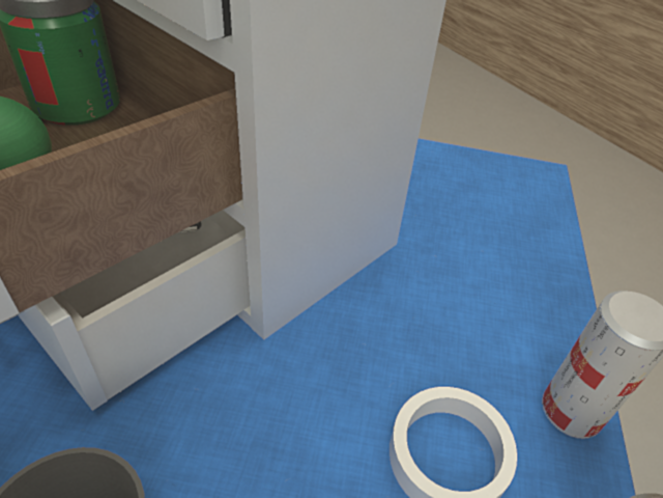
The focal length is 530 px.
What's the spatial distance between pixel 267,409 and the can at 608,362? I'd say 0.266 m.
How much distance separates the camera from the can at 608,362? The camera is 0.367 m from the can at 608,362.
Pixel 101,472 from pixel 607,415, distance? That's roughly 0.364 m.
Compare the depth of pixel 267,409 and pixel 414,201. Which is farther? That's pixel 414,201.
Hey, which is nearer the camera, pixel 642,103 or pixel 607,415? That's pixel 607,415.
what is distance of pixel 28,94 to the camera Roughly 0.444 m from the viewpoint.
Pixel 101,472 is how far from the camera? 0.319 m.
